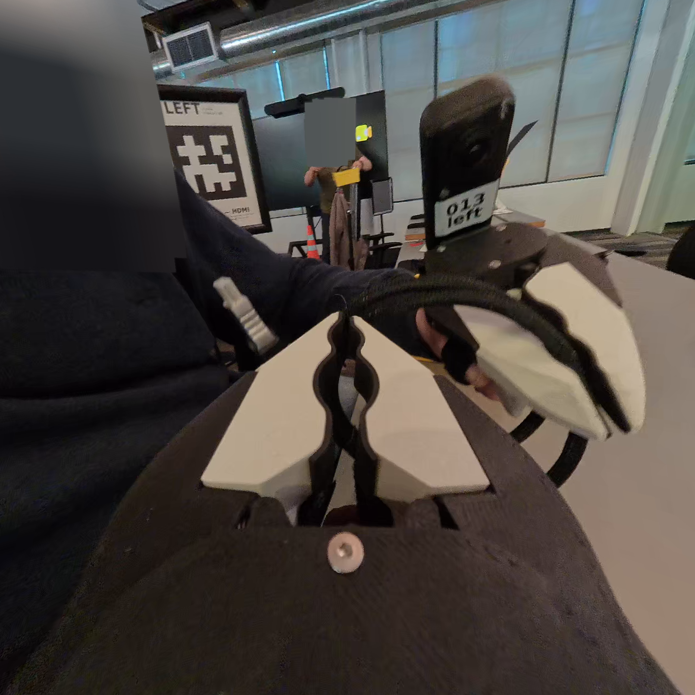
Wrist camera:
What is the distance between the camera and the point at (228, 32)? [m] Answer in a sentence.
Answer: The z-distance from the camera to the point at (228, 32) is 3.634 m.
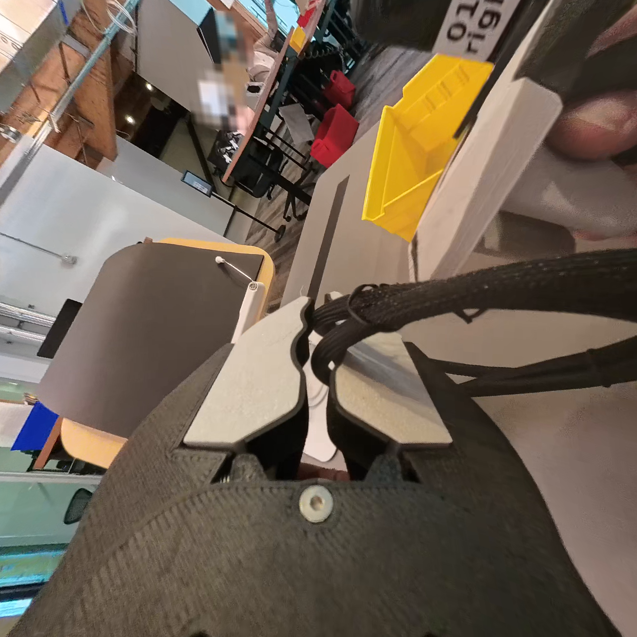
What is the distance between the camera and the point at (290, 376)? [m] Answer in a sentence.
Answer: The z-distance from the camera to the point at (290, 376) is 0.081 m.
